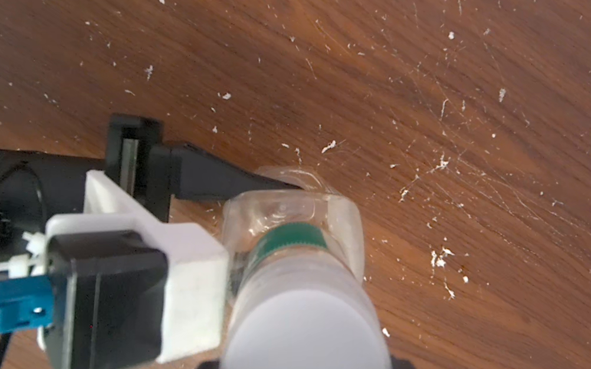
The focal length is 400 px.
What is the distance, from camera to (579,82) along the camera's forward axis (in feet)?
1.043

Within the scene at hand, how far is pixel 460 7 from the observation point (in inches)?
12.03

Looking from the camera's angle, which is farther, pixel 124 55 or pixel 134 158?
pixel 124 55

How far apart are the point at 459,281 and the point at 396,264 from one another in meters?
0.052

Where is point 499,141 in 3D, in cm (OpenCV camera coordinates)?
(16.0, -3.3, 31.5)

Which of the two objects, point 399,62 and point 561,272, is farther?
point 561,272

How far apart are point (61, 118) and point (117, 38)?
68 mm

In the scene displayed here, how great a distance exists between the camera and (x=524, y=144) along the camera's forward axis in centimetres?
31.7

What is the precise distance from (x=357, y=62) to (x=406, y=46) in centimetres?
4.0

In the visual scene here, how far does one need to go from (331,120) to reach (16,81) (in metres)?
0.230

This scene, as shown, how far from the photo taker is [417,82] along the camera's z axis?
0.305m

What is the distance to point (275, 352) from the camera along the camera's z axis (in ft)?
0.287

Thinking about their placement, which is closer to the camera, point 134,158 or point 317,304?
point 317,304

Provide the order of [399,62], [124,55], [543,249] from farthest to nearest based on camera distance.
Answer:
[543,249] → [399,62] → [124,55]

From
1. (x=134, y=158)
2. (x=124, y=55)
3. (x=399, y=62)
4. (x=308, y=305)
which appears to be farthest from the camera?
(x=399, y=62)

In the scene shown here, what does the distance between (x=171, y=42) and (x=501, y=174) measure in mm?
270

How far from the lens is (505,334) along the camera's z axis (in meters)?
0.328

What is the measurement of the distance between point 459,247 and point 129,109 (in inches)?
10.62

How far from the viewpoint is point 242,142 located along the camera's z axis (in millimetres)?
295

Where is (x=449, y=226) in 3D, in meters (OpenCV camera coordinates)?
(0.120, 0.030, 0.316)

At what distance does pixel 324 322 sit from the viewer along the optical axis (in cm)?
8.7

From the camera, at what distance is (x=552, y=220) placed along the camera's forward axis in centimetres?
32.3

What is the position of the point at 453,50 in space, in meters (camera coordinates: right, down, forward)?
(0.124, -0.098, 0.307)
